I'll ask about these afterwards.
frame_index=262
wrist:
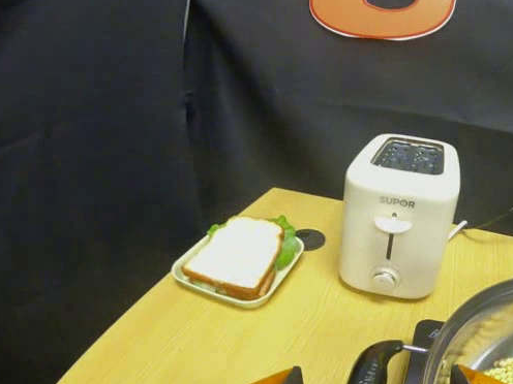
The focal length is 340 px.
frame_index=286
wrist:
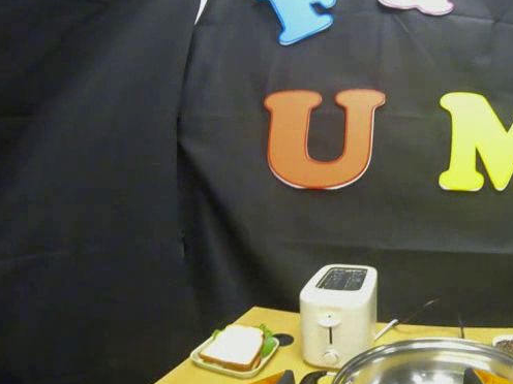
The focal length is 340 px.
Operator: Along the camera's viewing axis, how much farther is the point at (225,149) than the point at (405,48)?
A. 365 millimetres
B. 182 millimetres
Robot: B
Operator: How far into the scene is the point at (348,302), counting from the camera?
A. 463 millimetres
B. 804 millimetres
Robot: A
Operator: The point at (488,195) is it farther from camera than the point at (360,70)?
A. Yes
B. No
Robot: B
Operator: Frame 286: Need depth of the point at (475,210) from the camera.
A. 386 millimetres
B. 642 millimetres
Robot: B
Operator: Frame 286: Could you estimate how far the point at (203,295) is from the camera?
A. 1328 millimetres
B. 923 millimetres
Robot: B
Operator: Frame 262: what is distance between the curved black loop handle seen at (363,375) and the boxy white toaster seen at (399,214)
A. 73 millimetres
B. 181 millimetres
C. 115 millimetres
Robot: B
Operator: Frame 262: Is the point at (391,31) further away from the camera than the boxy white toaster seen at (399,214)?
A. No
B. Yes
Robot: B
